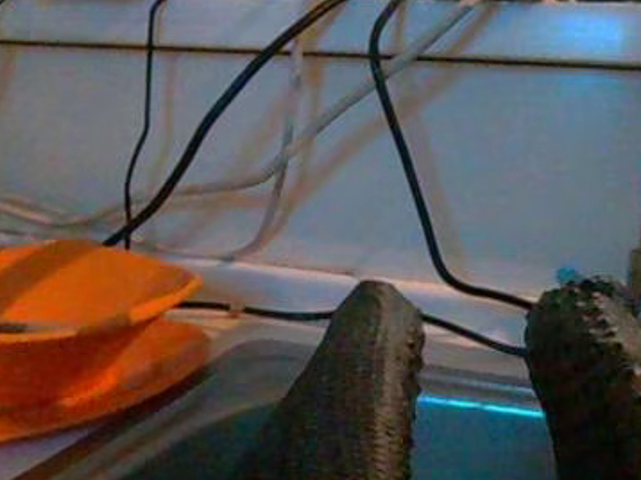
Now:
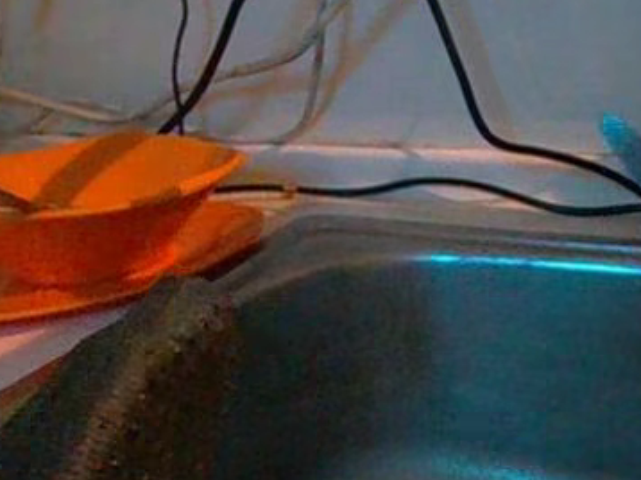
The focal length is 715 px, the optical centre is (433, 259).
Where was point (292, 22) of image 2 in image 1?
[254, 144]
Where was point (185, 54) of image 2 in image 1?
[141, 166]
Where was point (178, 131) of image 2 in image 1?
[124, 244]
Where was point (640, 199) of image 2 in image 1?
hidden
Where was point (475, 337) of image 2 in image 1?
[420, 479]
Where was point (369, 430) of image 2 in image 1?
out of view
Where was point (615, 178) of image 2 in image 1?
hidden
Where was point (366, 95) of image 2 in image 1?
[321, 221]
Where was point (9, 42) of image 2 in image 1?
out of view
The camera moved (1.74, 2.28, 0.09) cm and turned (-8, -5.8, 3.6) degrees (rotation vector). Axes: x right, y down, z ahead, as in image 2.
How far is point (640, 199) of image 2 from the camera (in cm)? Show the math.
Match in image 1: hidden, so can't triangulate
Depth ≈ 47.4 cm
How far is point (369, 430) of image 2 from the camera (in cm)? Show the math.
Match in image 1: out of view, so can't triangulate
Depth ≈ 46.3 cm
